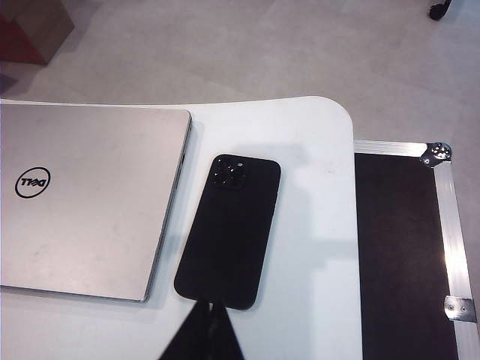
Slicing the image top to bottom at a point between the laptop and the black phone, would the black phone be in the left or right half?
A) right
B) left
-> A
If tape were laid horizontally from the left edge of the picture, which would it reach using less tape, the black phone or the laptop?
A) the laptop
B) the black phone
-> A
